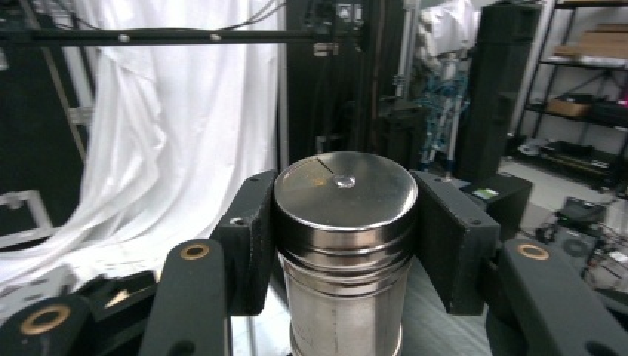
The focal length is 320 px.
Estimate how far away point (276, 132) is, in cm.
200.3
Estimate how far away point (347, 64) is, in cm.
204.7
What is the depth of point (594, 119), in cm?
227.2
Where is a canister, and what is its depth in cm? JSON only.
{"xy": [344, 245], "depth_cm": 7.2}
